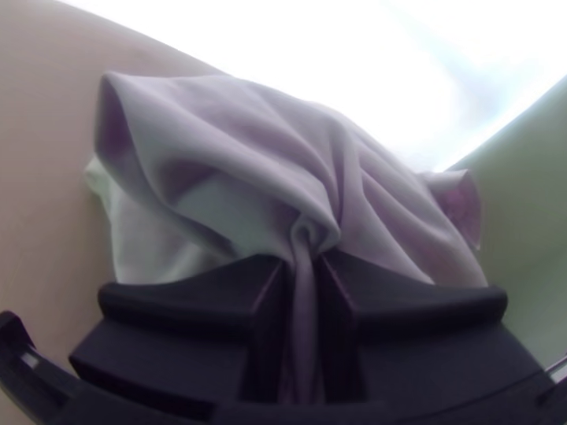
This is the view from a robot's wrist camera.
[INFO] Distance (the surface at x=346, y=234, the surface at x=484, y=161): 0.577 m
[INFO] Distance (the surface at x=179, y=135, the surface at x=174, y=57): 0.245 m
[INFO] Distance (the surface at x=300, y=117, the surface at x=465, y=164): 0.591 m
[INFO] the surface at x=346, y=234 distance from lens: 0.095 m
[INFO] depth gap the surface at x=484, y=161 vs the surface at x=174, y=57: 0.217 m
[INFO] the surface at x=221, y=23 behind the surface at x=179, y=135 (depth): 0.335 m
